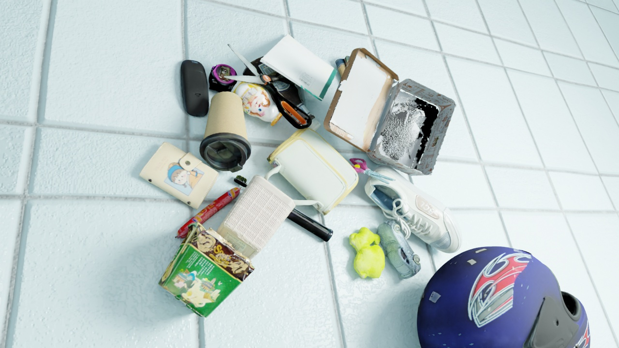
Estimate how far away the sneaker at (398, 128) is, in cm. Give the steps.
Edges: (415, 96), (391, 159)
True span across the line of sight ≈ 15.6 cm
Span in the image = √((415 - 391)² + (159 - 96)²) = 67 px
Focal length ≈ 440 px
Distance = focal length · true span / span in the image = 440 · 15.6 / 67 = 102.4 cm
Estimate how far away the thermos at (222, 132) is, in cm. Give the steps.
Edges: (236, 94), (218, 170)
True span across the line of sight ≈ 14.5 cm
Span in the image = √((236 - 218)² + (170 - 94)²) = 78 px
Distance = focal length · true span / span in the image = 440 · 14.5 / 78 = 81.8 cm
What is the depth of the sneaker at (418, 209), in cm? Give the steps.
Edges: (368, 179), (459, 246)
True span across the line of sight ≈ 23.5 cm
Span in the image = √((459 - 368)² + (246 - 179)²) = 113 px
Distance = focal length · true span / span in the image = 440 · 23.5 / 113 = 91.5 cm
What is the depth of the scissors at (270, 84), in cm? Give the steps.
Edges: (227, 45), (311, 125)
True span across the line of sight ≈ 23.3 cm
Span in the image = √((311 - 227)² + (125 - 45)²) = 116 px
Distance = focal length · true span / span in the image = 440 · 23.3 / 116 = 88.4 cm
